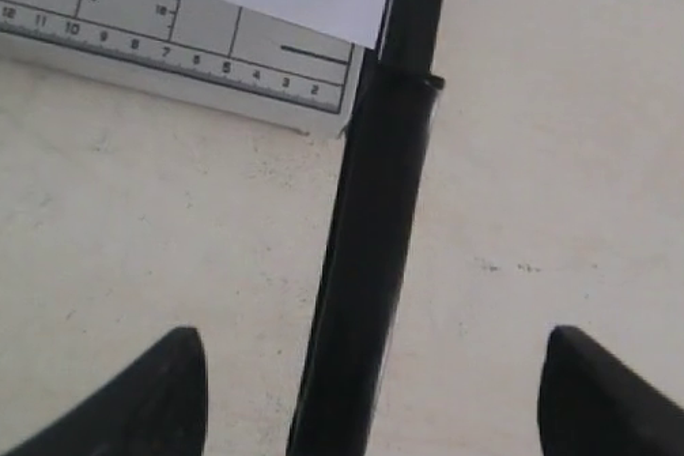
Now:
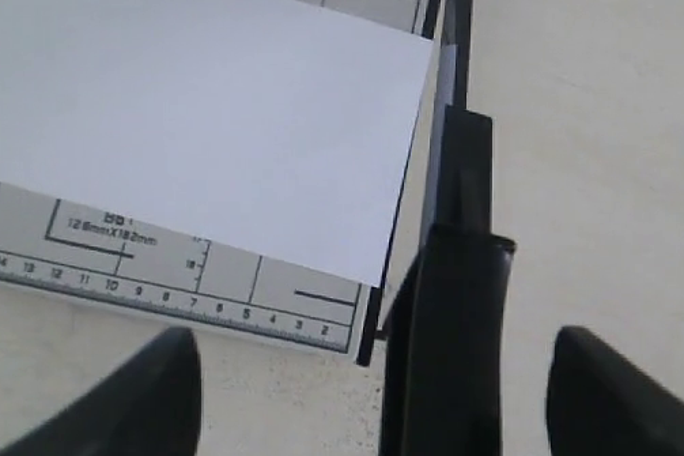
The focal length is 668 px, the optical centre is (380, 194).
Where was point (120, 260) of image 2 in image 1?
[80, 1]
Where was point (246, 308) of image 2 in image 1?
[227, 61]
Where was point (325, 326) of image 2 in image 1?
[315, 85]
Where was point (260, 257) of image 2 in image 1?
[240, 9]
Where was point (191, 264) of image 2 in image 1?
[161, 10]
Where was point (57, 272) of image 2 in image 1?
[9, 12]
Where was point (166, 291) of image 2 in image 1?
[135, 39]
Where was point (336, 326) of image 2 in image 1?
[327, 85]
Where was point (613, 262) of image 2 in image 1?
[626, 48]
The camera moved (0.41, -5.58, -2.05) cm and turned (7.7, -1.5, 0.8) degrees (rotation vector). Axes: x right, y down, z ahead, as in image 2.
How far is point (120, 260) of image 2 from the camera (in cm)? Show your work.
In image 1: (80, 1)
Lens distortion: small
Corrected for the turn = (80, 1) rotated by (-7.7, 1.5, -0.8) degrees = (107, 101)
Shift in y = 101 − 260 = -159 px
Pixels from centre = 101 − 194 = -93 px
Depth = (focal length × move down − pixels from centre × move ahead) / shift = (668 × (-5.58) − (-93) × (-2.05)) / (-159) = (-3727.44 − 190.65) / (-159) = -3918.09 / (-159) = 24.6 cm
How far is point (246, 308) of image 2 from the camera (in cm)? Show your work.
In image 1: (227, 61)
Lens distortion: small
Corrected for the turn = (227, 61) rotated by (-7.7, 1.5, -0.8) degrees = (247, 155)
Shift in y = 155 − 308 = -153 px
Pixels from centre = 155 − 194 = -39 px
Depth = (focal length × move down − pixels from centre × move ahead) / shift = (668 × (-5.58) − (-39) × (-2.05)) / (-153) = (-3727.44 − 79.95) / (-153) = -3807.39 / (-153) = 24.9 cm
